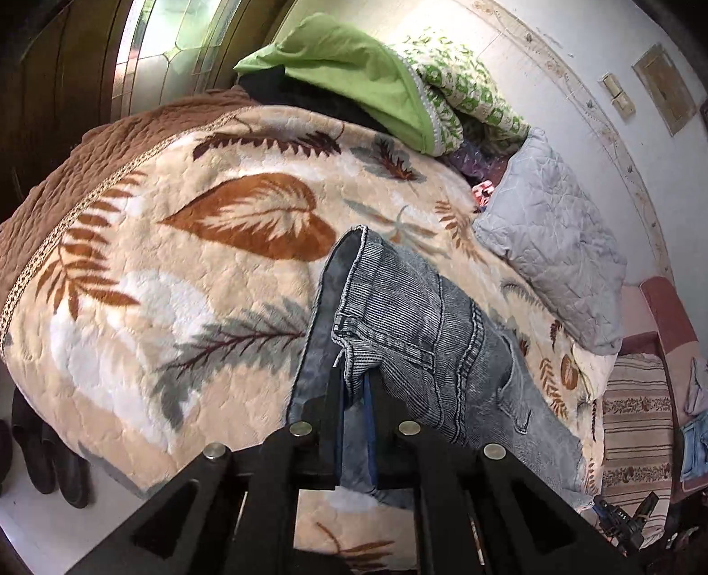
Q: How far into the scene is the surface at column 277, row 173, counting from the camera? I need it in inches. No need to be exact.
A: 10 inches
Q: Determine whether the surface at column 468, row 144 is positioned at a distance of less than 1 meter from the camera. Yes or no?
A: Yes
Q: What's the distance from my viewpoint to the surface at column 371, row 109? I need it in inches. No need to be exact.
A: 16 inches
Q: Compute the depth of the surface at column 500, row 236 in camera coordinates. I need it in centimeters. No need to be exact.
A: 52 centimeters
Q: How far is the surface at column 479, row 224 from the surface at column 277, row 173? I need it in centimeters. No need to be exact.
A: 44 centimeters
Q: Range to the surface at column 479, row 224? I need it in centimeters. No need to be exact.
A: 54 centimeters
